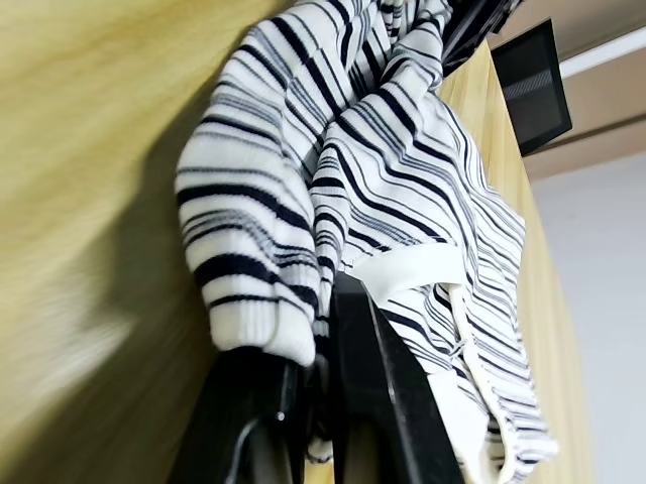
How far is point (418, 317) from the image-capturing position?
11.8 cm

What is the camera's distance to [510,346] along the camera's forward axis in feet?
0.656

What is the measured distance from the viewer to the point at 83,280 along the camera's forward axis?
0.066 metres

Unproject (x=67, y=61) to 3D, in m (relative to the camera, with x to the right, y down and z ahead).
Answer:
(-0.059, -0.046, 0.070)

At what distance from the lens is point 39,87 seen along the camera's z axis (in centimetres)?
6.6

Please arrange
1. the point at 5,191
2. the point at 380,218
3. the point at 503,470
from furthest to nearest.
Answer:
the point at 503,470 > the point at 380,218 > the point at 5,191

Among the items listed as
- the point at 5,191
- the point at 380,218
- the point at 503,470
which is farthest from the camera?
the point at 503,470

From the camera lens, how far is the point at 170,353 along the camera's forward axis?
0.242 ft

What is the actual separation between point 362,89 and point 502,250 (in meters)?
0.156

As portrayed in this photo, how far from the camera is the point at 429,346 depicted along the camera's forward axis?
4.82 inches

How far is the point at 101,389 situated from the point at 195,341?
0.067 feet

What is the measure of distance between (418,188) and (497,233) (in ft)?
0.393

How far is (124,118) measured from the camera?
0.075 m

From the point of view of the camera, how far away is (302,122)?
106mm

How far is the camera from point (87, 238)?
0.221ft

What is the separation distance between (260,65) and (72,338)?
0.084 metres

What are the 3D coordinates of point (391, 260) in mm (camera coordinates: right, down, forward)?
(26, 0, 116)

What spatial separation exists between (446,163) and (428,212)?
0.107ft

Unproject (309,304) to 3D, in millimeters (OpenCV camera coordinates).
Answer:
(-3, 10, 66)

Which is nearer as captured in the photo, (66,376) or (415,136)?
(66,376)

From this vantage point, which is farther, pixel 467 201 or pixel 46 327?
pixel 467 201

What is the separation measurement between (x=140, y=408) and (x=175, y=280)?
2.9 cm

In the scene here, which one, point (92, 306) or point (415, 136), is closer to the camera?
point (92, 306)
